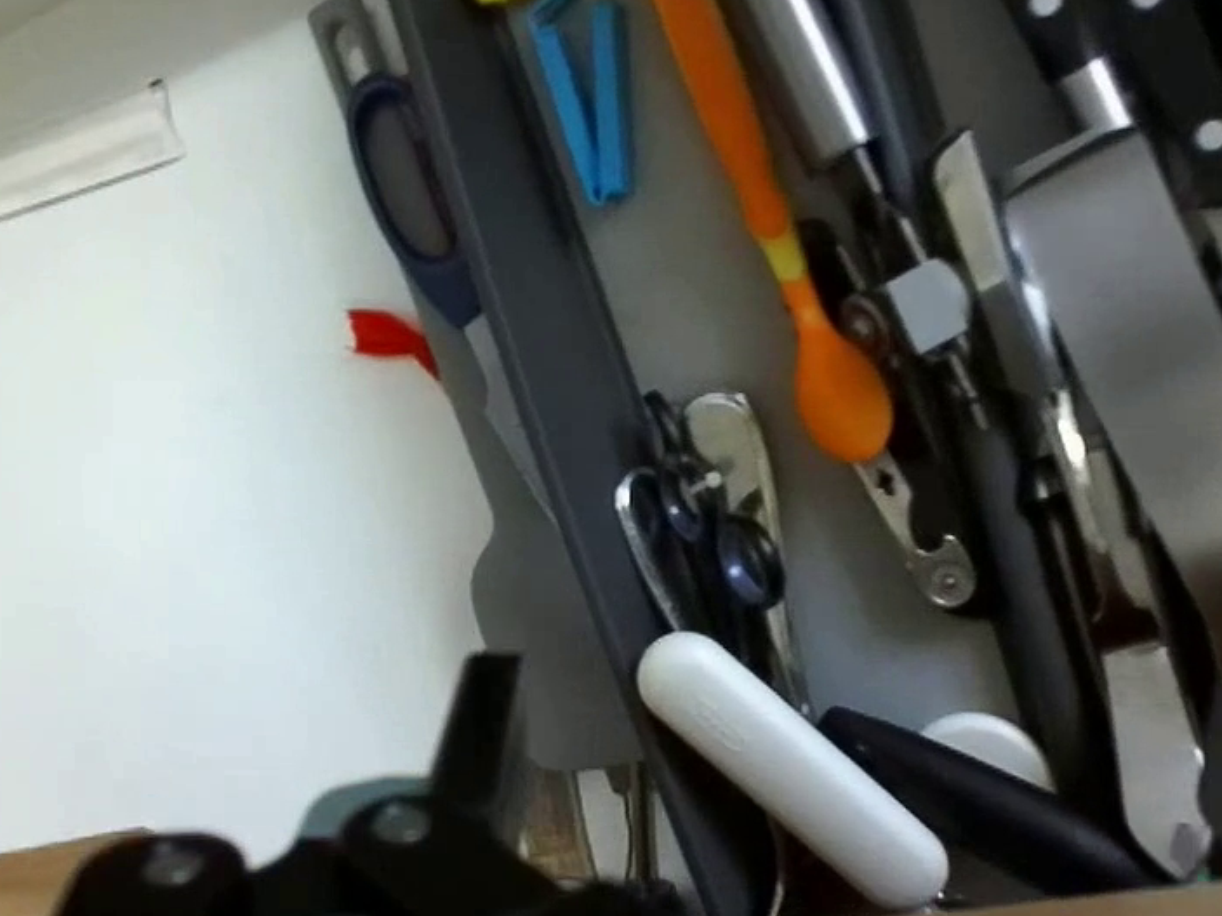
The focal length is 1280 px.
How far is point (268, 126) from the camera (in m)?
0.420
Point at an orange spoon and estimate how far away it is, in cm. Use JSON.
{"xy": [842, 384], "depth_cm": 34.5}
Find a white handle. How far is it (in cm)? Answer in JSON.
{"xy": [718, 706], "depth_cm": 36.5}
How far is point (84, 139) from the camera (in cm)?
44.2
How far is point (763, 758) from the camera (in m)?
0.367
